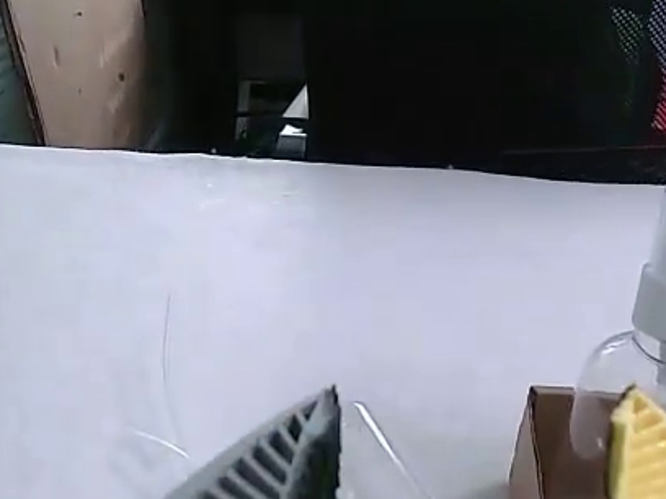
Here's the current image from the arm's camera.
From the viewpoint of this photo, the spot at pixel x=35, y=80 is 1336 mm away.
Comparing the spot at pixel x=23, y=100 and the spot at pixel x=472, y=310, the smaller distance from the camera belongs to the spot at pixel x=472, y=310.
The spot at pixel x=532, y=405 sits 274 mm from the camera.
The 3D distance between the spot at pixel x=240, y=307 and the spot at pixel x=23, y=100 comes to 1060 mm.
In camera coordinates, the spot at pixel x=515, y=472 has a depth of 299 mm.
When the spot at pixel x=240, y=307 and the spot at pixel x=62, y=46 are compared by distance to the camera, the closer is the spot at pixel x=240, y=307.
